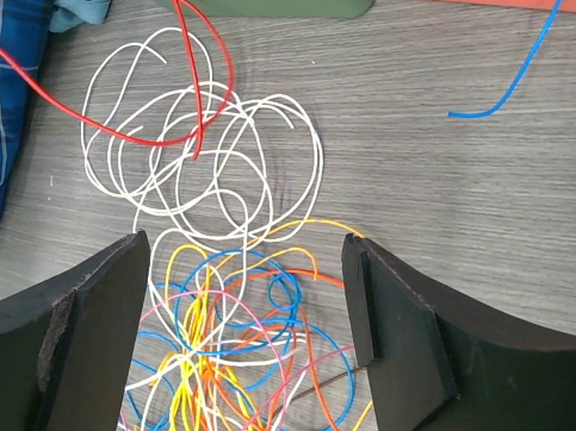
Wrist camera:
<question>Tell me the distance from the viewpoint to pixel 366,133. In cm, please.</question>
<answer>Roughly 29.1 centimeters</answer>
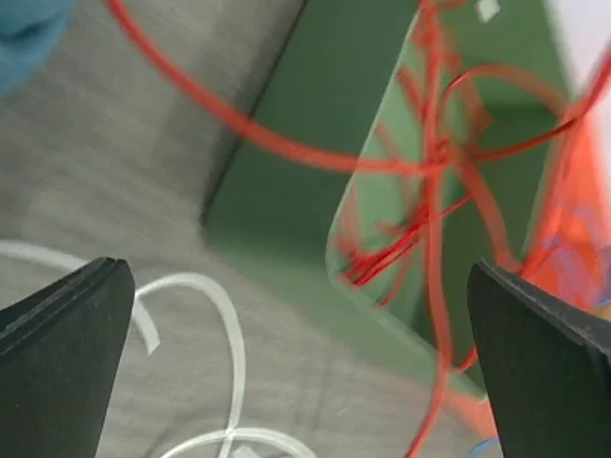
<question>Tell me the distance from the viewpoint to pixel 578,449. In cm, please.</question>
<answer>Roughly 9.1 centimeters</answer>
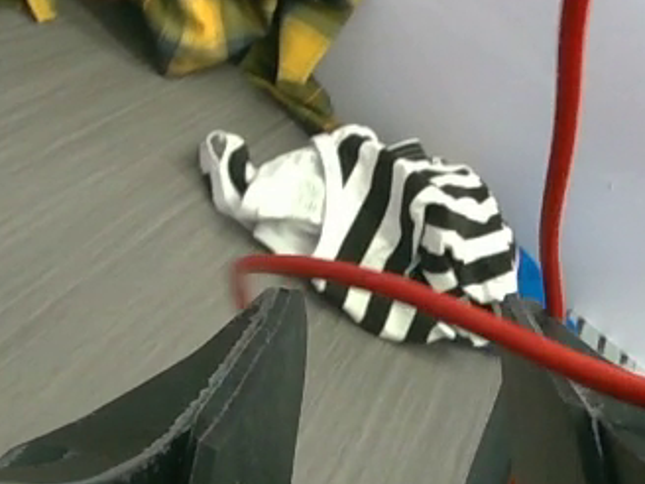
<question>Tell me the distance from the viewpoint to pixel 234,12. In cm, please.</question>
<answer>Roughly 68.9 centimeters</answer>
